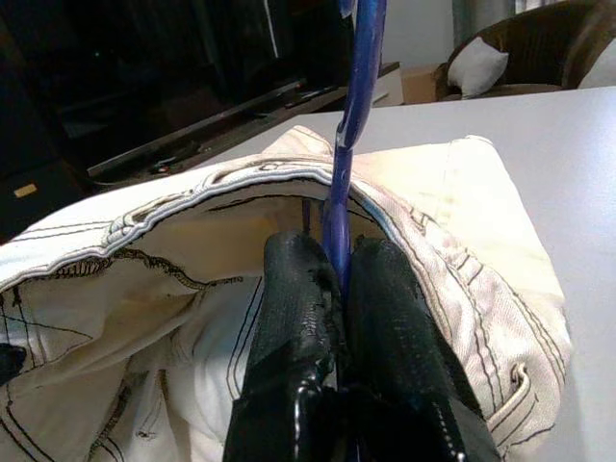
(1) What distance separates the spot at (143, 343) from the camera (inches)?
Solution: Roughly 7.3 inches from the viewpoint.
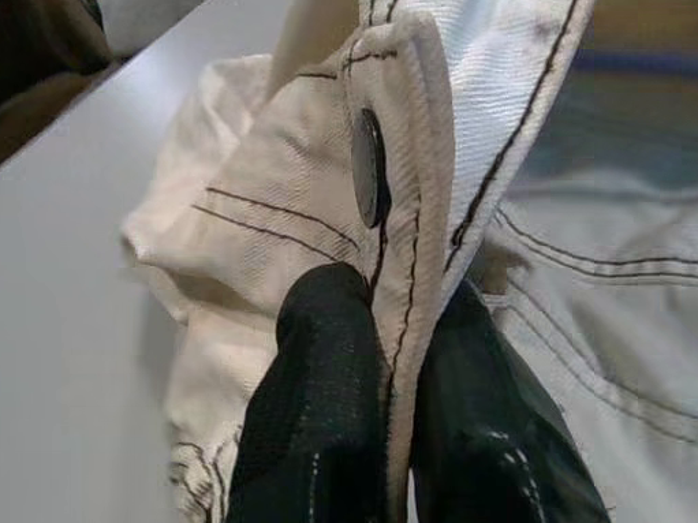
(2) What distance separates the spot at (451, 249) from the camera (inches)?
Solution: Roughly 2.6 inches from the viewpoint.
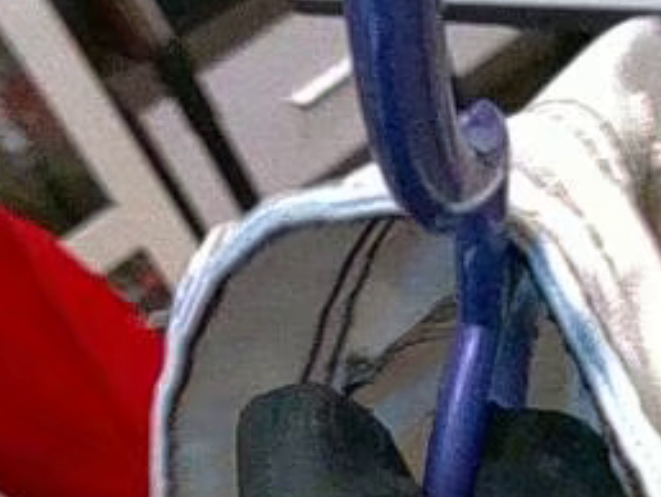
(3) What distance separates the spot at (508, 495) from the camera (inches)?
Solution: Roughly 3.0 inches from the viewpoint.
